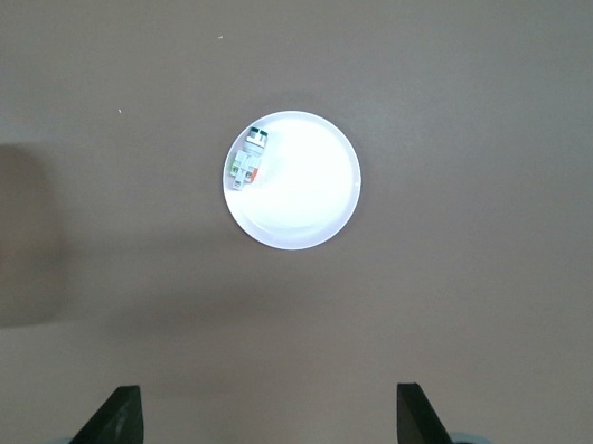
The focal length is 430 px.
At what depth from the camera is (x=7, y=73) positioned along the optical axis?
1.913 feet

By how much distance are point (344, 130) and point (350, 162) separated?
46 millimetres

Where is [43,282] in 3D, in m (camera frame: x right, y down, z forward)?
(-0.362, 0.087, 0.614)

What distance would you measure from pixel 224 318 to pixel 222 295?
0.033 metres

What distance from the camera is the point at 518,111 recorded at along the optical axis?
588mm

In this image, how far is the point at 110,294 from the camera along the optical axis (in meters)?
0.615

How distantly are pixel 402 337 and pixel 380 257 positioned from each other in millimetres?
122

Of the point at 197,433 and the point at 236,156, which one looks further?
the point at 197,433

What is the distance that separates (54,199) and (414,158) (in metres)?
0.502

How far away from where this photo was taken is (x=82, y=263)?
611 mm

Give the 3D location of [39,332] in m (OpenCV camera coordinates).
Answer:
(-0.374, 0.161, 0.621)

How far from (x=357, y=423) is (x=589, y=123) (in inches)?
21.11

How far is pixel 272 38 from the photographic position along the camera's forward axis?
0.578m

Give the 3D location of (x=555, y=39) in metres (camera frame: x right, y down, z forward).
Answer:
(0.345, -0.243, 0.578)

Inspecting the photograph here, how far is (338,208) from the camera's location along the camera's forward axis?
23.47 inches

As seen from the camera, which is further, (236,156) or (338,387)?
(338,387)

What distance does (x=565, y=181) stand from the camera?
598mm

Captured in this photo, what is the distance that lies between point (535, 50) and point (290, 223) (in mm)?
401

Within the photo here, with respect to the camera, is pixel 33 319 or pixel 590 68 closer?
pixel 590 68

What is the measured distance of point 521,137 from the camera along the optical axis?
591 millimetres

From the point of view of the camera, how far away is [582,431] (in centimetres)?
63.8
